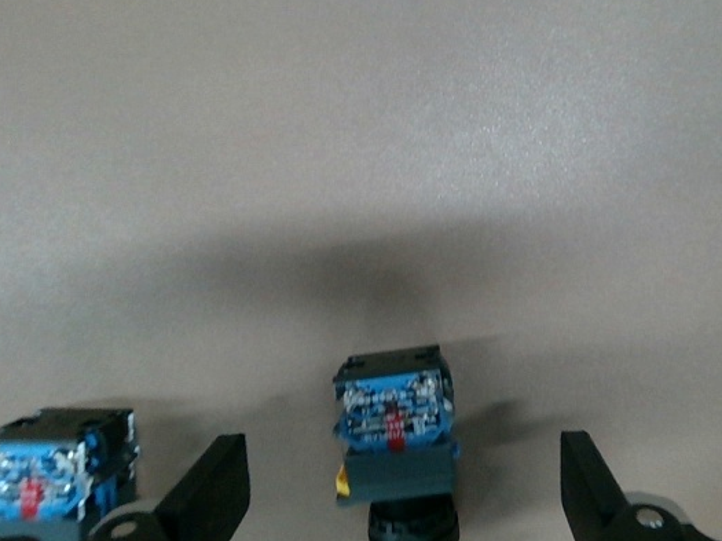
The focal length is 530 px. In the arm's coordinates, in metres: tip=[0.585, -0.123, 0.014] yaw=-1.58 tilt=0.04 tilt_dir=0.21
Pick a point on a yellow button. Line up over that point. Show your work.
Yellow button: pixel (343, 482)
Spot straight below the gripper: (404, 442)
Error right in the picture: about -0.020 m
Error up in the picture: about -0.014 m
Picture right, in the arm's axes = (cos(yaw), sin(yaw)) = (cos(-1.58), sin(-1.58)) = (-0.009, -1.000)
Picture up, in the arm's axes = (-sin(yaw), cos(yaw)) = (1.000, -0.009)
Move = error right * picture right + error up * picture up = -0.020 * (-0.009, -1.000) + (-0.014) * (1.000, -0.009) = (-0.014, 0.020) m
Goal = tip + move = (0.585, -0.123) + (-0.014, 0.020) = (0.571, -0.103) m
Distance to move = sqrt((-0.014)^2 + 0.020^2) = 0.024 m
Already lined up (within 0.02 m)? 0.024 >= 0.02, so no
